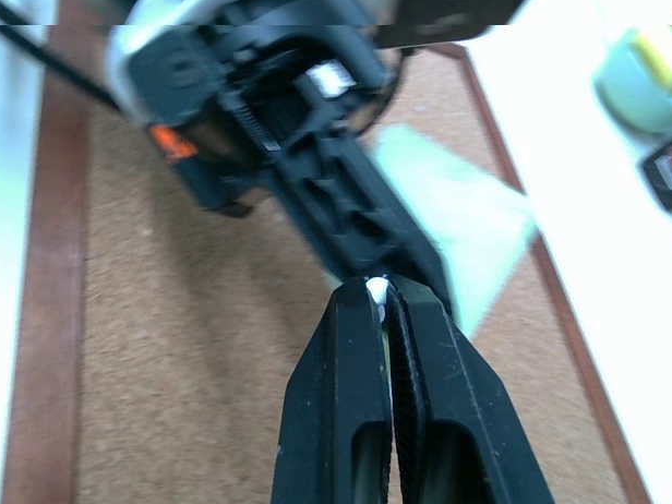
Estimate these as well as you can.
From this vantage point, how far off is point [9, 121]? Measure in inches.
6.5
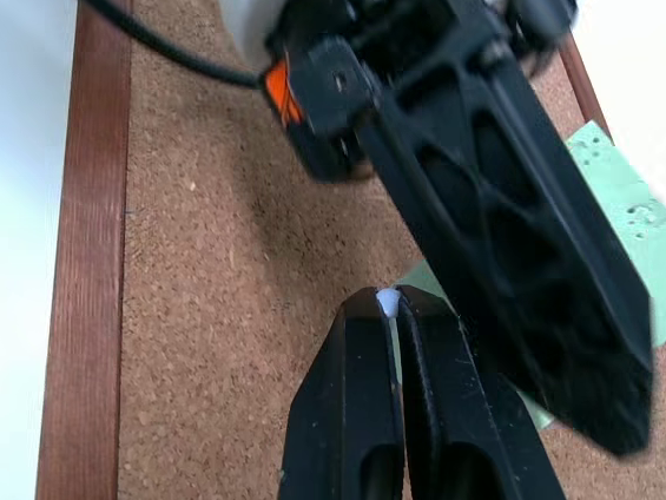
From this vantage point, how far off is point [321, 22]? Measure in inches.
3.8
